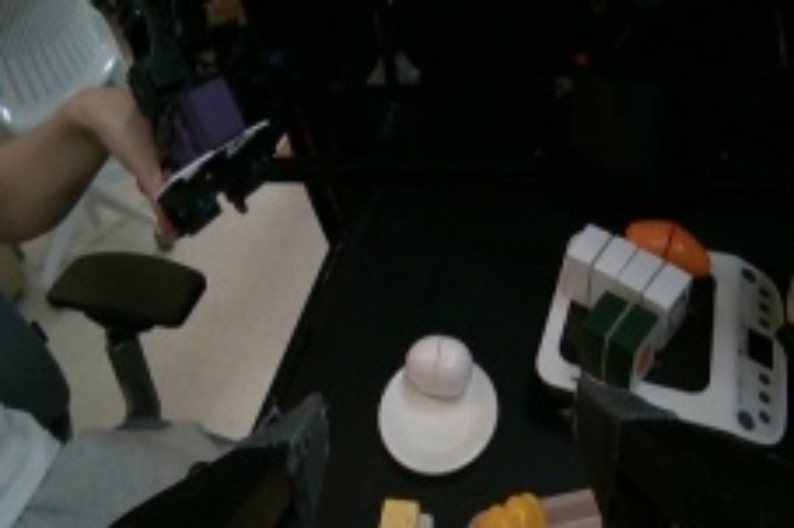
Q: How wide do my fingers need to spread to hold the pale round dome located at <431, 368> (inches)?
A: 2.1 in
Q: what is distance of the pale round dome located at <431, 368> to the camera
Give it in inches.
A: 17.6 in
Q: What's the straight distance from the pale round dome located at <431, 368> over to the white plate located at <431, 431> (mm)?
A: 38 mm
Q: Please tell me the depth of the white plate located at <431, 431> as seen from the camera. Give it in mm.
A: 442 mm
